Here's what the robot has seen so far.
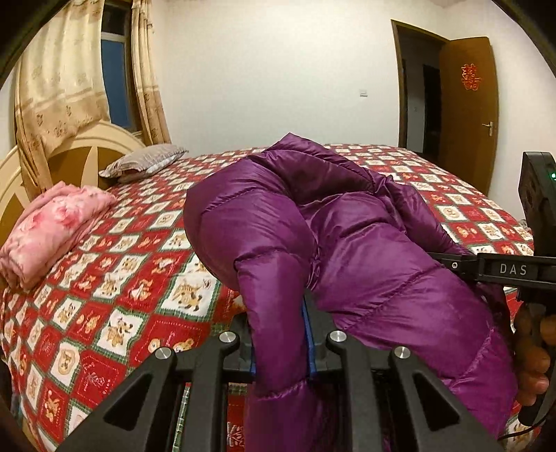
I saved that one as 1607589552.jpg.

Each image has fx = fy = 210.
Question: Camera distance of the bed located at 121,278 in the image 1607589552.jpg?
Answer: Looks like 32.7 cm.

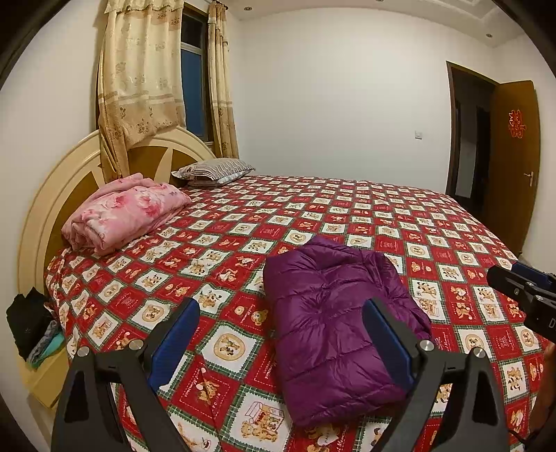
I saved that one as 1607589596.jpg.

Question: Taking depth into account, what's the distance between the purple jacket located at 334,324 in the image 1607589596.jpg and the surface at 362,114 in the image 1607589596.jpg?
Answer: Somewhere around 211.6 cm.

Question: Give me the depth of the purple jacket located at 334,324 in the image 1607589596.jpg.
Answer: Depth: 26.1 cm.

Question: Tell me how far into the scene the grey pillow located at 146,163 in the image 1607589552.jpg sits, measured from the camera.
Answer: Close to 102.4 cm.

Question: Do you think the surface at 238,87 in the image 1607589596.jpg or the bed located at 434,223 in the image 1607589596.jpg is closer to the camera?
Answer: The bed located at 434,223 in the image 1607589596.jpg is nearer the lens.

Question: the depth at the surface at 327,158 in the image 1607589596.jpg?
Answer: Close to 199.0 cm.

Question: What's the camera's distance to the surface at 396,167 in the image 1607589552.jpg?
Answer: Depth: 77.1 cm.

